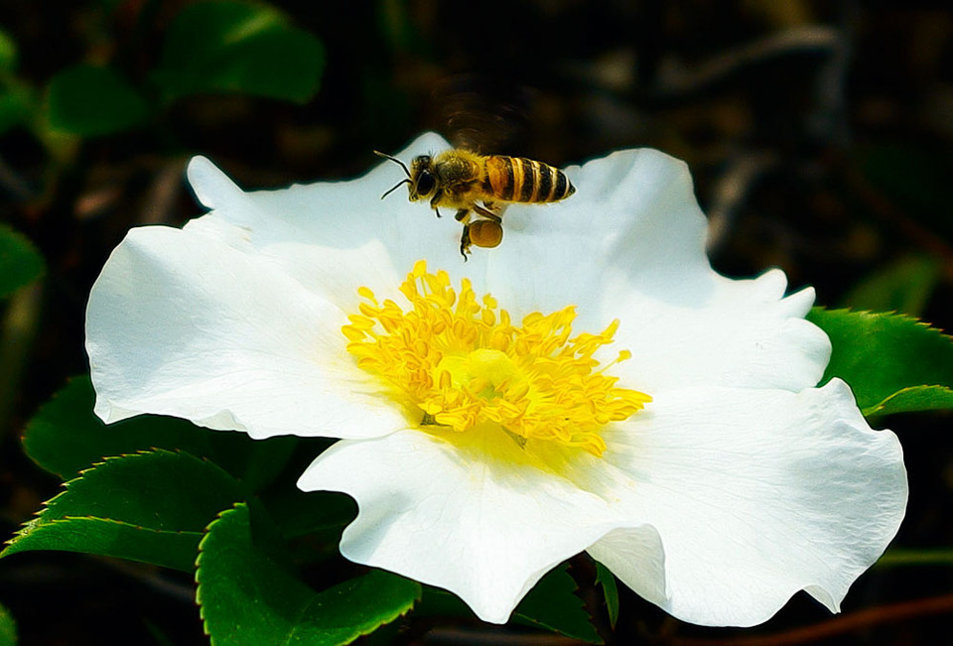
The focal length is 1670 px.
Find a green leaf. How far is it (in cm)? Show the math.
Pixel: (96, 440)
Edges: (27, 426), (287, 457)
Size in pixels = sqrt((287 - 27)^2 + (457 - 426)^2) = 262 px
Actual size ≈ 2.0 cm
Depth = focal length * actual size / size in pixels = 1670 * 2.0 / 262 = 12.7 cm
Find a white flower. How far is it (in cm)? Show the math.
Pixel: (515, 397)
Edges: (104, 272), (902, 492)
Size in pixels = sqrt((902 - 104)^2 + (492 - 272)^2) = 828 px
Actual size ≈ 6.0 cm
Depth = focal length * actual size / size in pixels = 1670 * 6.0 / 828 = 12.1 cm
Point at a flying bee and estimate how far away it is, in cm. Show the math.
Pixel: (479, 186)
Edges: (384, 193), (575, 192)
Size in pixels = sqrt((575 - 384)^2 + (193 - 192)^2) = 191 px
Actual size ≈ 1.5 cm
Depth = focal length * actual size / size in pixels = 1670 * 1.5 / 191 = 13.1 cm
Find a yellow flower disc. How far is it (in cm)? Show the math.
Pixel: (490, 364)
Edges: (350, 317), (639, 409)
Size in pixels = sqrt((639 - 350)^2 + (409 - 317)^2) = 303 px
Actual size ≈ 2.3 cm
Depth = focal length * actual size / size in pixels = 1670 * 2.3 / 303 = 12.7 cm
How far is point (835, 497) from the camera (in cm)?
11.6
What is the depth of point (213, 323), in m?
0.118
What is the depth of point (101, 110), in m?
0.158
